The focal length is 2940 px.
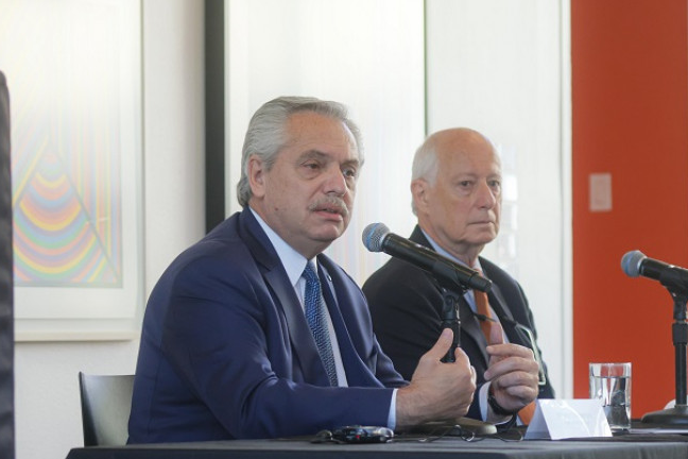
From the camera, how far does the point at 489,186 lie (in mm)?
6738

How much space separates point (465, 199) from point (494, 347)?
64.8 inches

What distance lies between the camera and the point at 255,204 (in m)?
5.25

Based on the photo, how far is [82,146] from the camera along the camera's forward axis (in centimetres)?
705

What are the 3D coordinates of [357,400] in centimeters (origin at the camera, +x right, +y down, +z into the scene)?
(2, 25, 437)

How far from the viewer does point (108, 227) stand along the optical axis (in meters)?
7.17

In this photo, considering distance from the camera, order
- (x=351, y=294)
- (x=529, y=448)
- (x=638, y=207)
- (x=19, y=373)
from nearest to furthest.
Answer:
(x=529, y=448)
(x=351, y=294)
(x=19, y=373)
(x=638, y=207)

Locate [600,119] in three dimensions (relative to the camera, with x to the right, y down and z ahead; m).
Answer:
(1.10, -0.47, 12.63)

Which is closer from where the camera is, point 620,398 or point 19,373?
point 620,398

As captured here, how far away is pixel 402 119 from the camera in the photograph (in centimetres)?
906

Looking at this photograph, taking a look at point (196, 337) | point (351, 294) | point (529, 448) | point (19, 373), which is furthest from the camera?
point (19, 373)

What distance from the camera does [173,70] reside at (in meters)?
7.55

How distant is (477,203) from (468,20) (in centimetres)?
320

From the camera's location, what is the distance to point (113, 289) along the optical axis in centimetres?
720

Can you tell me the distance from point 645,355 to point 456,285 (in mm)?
7854

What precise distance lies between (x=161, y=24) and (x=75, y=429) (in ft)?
3.72

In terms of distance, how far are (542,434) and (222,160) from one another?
357 cm

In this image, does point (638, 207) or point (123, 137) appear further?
point (638, 207)

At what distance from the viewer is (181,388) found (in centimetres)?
468

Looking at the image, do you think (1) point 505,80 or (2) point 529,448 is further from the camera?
(1) point 505,80

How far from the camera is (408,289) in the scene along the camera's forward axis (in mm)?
6221

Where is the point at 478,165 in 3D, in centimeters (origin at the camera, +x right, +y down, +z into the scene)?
(31, -15, 672)

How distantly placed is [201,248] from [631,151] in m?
7.70
